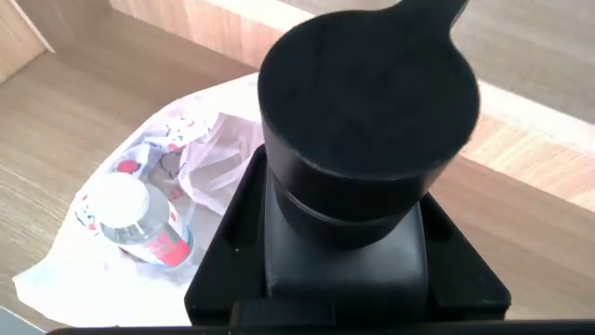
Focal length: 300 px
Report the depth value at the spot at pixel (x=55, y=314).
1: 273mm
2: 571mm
1
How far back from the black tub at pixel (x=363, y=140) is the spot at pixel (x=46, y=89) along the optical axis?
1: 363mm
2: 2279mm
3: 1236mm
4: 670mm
1
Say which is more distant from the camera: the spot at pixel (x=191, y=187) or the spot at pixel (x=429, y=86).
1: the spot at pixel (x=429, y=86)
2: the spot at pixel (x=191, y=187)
2
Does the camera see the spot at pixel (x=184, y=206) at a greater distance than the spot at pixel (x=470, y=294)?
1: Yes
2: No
1
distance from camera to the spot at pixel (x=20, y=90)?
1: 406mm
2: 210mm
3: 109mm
1
